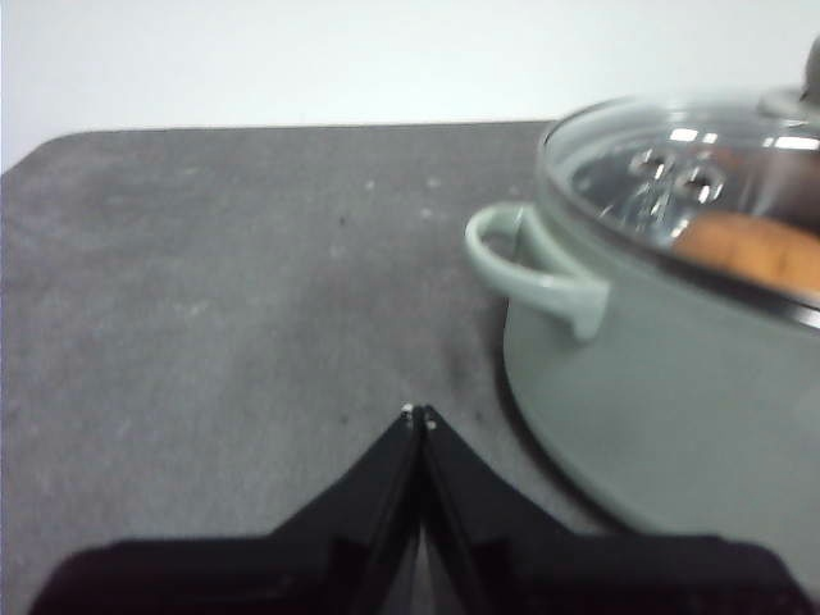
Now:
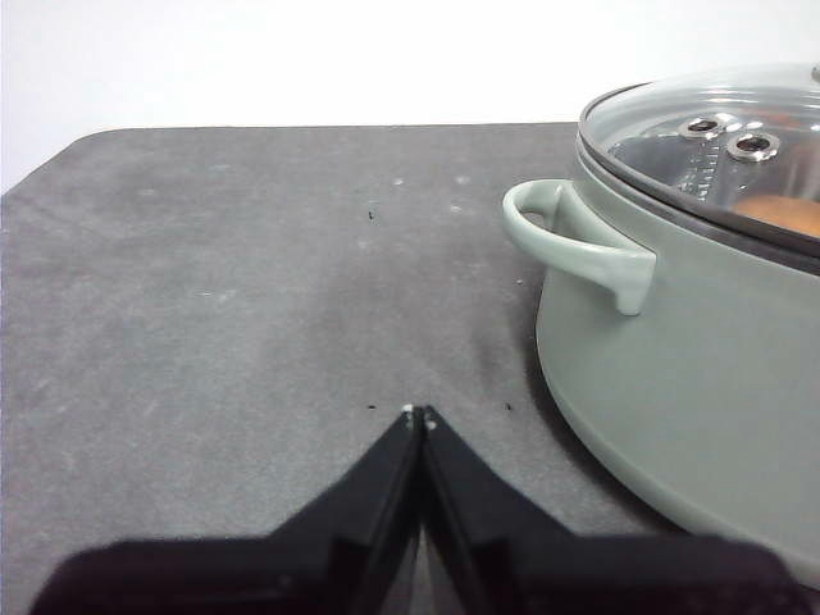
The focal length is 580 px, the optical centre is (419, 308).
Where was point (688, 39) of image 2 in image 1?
[654, 38]
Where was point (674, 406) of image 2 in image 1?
[628, 426]
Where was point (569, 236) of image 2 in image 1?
[529, 265]
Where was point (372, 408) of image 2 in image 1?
[344, 421]
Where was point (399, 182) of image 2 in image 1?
[370, 185]
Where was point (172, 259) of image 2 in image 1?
[142, 270]
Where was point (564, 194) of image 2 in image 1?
[524, 220]
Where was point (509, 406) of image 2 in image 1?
[478, 416]
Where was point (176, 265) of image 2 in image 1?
[146, 277]
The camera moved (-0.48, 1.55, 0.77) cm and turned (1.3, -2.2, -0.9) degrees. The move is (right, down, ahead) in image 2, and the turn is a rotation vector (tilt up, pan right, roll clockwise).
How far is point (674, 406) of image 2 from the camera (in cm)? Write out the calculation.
In image 1: (628, 426)
Lens distortion: small
With the camera's turn undone = (628, 426) rotated by (-1.3, 2.2, 0.9) degrees = (653, 445)
Shift in y = 445 - 406 = 39 px
Pixels from centre = 445 - 308 = 137 px
Depth = (focal length · move down - pixels from centre · move ahead) / shift = (580 · 1.55 - 137 · 0.77) / 39 = (899 - 105.49) / 39 = 793.51 / 39 = 20.3 cm
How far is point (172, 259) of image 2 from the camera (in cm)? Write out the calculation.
In image 1: (142, 270)
Lens distortion: small
With the camera's turn undone = (142, 270) rotated by (-1.3, 2.2, 0.9) degrees = (170, 280)
Shift in y = 280 - 259 = 21 px
Pixels from centre = 280 - 308 = -28 px
Depth = (focal length · move down - pixels from centre · move ahead) / shift = (580 · 1.55 - (-28) · 0.77) / 21 = (899 - (-21.56)) / 21 = 920.56 / 21 = 43.8 cm
